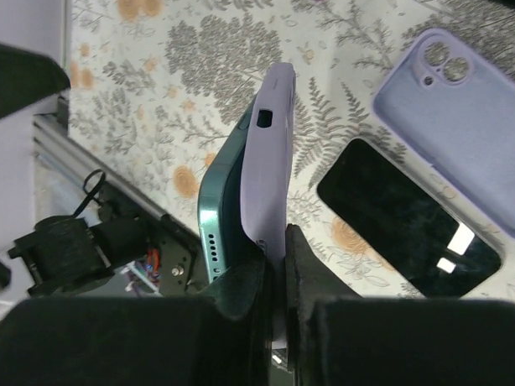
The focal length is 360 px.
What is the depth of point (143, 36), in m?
0.418
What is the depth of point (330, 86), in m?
0.305
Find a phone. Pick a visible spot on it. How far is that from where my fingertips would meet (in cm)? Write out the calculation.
Where the fingertips would meet: at (279, 233), depth ≈ 14.9 cm
Phone: at (428, 243), depth ≈ 28.3 cm
Ahead = object depth − fingertip depth = 28.3 − 14.9 = 13.4 cm
Right of the fingertips ≈ 11.5 cm
Down from the fingertips ≈ 2.5 cm
Distance = √(ahead² + right² + down²) = √(13.4² + 11.5² + 2.5²) = 17.8 cm
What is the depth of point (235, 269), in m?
0.096
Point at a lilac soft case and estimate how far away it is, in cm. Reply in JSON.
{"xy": [514, 157], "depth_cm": 24.1}
